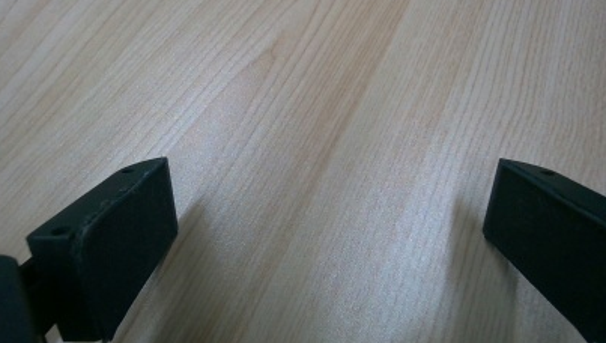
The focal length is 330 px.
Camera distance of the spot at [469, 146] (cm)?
Roughly 11.3 cm.

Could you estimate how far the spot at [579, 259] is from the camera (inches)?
Roughly 2.5 in.

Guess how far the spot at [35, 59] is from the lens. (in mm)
Roughly 125 mm.

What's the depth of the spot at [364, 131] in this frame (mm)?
Roughly 114 mm.

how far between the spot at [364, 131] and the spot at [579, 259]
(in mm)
Roughly 68 mm.

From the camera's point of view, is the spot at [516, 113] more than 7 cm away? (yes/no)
Yes.

